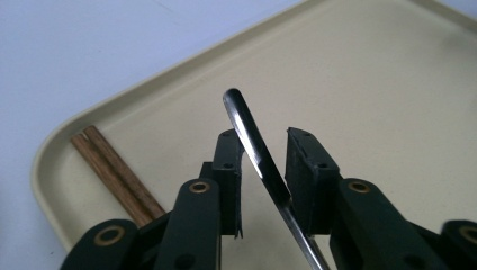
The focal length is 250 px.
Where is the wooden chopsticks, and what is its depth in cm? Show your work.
Location: (115, 174)
Edges: (105, 185), (127, 167)
Size in pixels = sqrt((127 - 105)^2 + (185 - 167)^2) = 28 px
True size ≈ 1.4 cm
Distance = focal length * true size / size in pixels = 250 * 1.4 / 28 = 12.5 cm
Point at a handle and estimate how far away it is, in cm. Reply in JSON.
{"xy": [255, 152], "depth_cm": 8.8}
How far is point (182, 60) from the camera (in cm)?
17.2
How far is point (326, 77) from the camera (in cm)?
19.5
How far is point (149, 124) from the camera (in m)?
0.151
